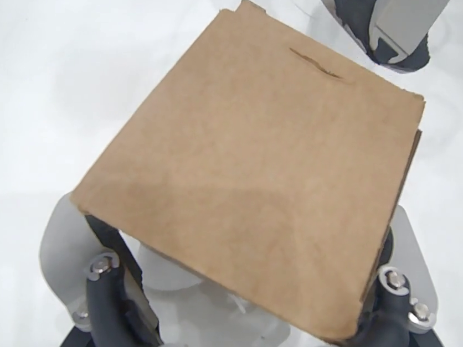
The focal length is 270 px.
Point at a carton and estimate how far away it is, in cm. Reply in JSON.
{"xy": [257, 175], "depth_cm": 8.7}
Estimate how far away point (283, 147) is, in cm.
9.2
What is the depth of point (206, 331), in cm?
13.0
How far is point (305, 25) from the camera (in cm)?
20.3
